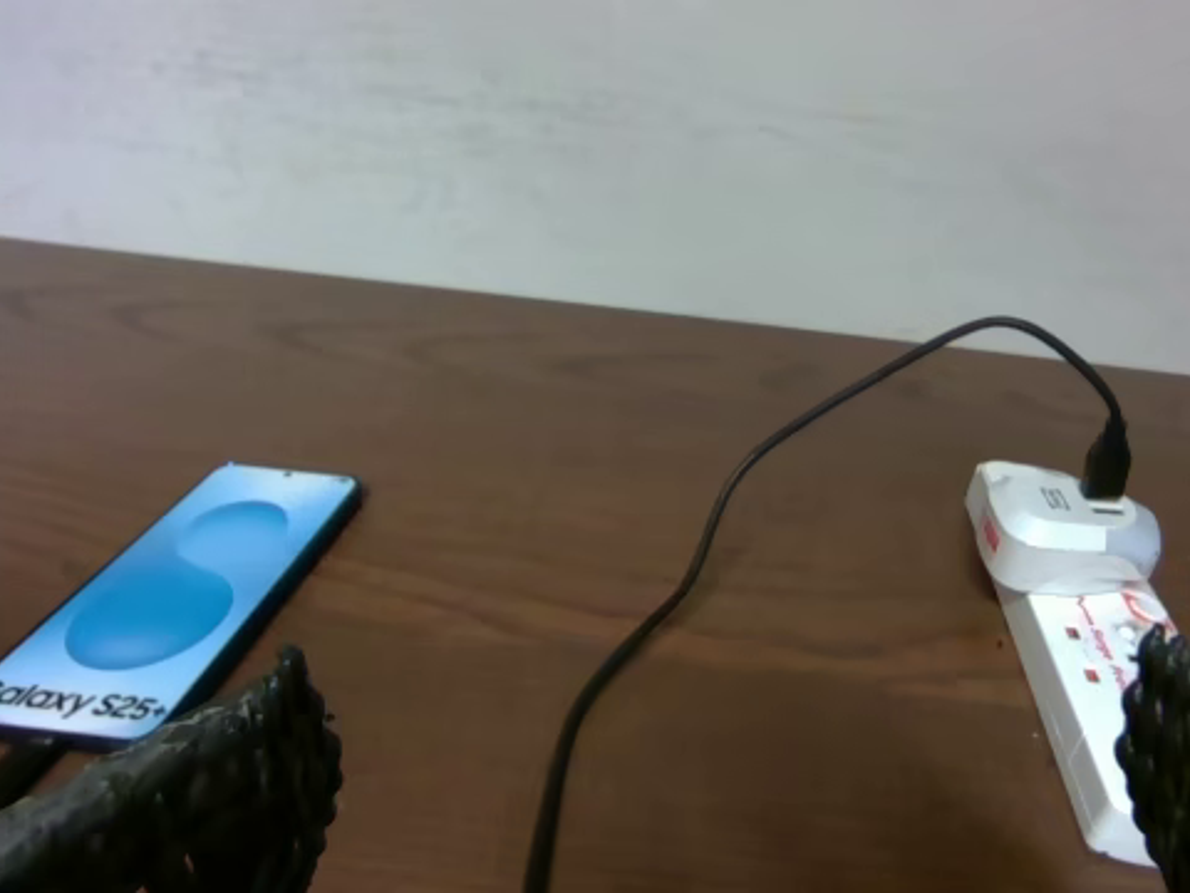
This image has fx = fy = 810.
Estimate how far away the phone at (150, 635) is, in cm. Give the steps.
Real span ≈ 15.2 cm
Endpoints: (37, 735), (333, 474)
Apparent span = √((333 − 37)² + (735 − 474)²) = 395 px
Distance from the camera = focal length × real span ÷ apparent span = 810 × 15.2 ÷ 395 = 31.2 cm
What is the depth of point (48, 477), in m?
0.389
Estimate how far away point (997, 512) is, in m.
0.336
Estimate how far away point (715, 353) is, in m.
0.564
